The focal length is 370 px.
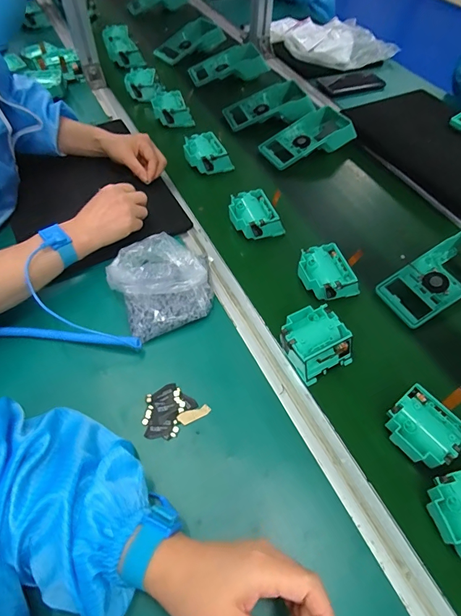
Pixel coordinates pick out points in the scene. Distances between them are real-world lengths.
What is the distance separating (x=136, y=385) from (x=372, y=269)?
1.300ft

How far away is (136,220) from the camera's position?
547 millimetres

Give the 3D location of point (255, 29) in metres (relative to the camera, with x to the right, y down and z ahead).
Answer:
(0.067, -0.742, 0.995)

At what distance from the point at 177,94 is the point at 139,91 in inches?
3.97

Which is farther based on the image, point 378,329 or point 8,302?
point 378,329

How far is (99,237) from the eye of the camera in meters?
0.523

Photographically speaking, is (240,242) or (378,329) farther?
(240,242)

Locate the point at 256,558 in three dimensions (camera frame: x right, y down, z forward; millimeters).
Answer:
(20, 186, 274)

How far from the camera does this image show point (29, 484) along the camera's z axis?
1.025ft

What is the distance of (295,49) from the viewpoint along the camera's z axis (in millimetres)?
999

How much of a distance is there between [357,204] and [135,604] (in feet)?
2.166

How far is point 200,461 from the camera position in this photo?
40.0cm

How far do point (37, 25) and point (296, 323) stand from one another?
1221 mm

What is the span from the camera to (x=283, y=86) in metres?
0.833

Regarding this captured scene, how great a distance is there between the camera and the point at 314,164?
0.723m

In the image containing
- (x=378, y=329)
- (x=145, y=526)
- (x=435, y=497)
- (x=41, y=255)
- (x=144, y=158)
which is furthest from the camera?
(x=144, y=158)

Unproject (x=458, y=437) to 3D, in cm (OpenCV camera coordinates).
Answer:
(23.7, 13.5, 38.1)

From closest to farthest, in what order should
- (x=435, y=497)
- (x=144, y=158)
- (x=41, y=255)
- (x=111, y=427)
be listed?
(x=435, y=497) → (x=111, y=427) → (x=41, y=255) → (x=144, y=158)

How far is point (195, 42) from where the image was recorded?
3.311 ft

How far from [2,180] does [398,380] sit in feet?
1.982

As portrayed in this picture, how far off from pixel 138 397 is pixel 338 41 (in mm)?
1049

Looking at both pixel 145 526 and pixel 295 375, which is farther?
pixel 295 375

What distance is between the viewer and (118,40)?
973mm
